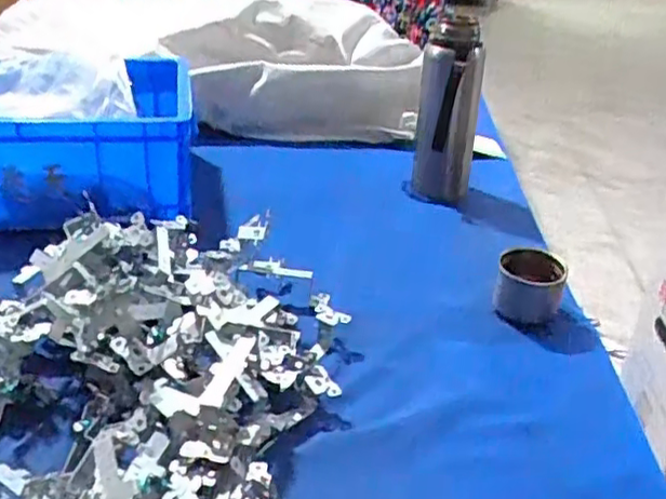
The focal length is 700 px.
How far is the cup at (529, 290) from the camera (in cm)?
68.3
